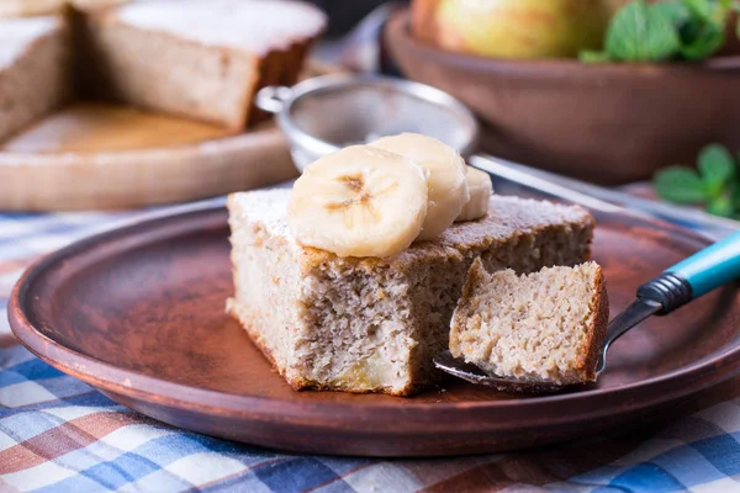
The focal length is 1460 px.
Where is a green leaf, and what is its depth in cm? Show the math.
Pixel: (680, 185)
Opposite edges: (655, 178), (704, 192)
Span in the image = √((704 − 655)² + (192 − 178)²) = 51 px
Actual span ≈ 1.8 cm
Distance from the camera = focal length × actual span / span in the image = 1460 × 1.8 / 51 = 51.5 cm
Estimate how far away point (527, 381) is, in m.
0.327
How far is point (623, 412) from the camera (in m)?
0.303
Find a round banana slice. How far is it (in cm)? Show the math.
Pixel: (359, 202)
Opposite edges: (287, 211), (427, 194)
Span in the image = √((427 − 287)² + (211 − 194)²) = 141 px
Actual span ≈ 3.2 cm
Distance from the camera = focal length × actual span / span in the image = 1460 × 3.2 / 141 = 33.1 cm
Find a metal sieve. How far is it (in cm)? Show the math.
Pixel: (363, 114)
Opposite edges: (257, 104), (474, 118)
Span in the image = √((474 − 257)² + (118 − 104)²) = 217 px
Actual span ≈ 8.3 cm
Distance from the camera = focal length × actual span / span in the image = 1460 × 8.3 / 217 = 55.8 cm
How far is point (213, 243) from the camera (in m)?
0.425
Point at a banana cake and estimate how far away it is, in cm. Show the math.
Pixel: (378, 293)
Opposite edges: (230, 313), (590, 247)
Span in the image = √((590 − 230)² + (313 − 247)²) = 366 px
Actual span ≈ 8.6 cm
Distance from the camera = focal length × actual span / span in the image = 1460 × 8.6 / 366 = 34.3 cm
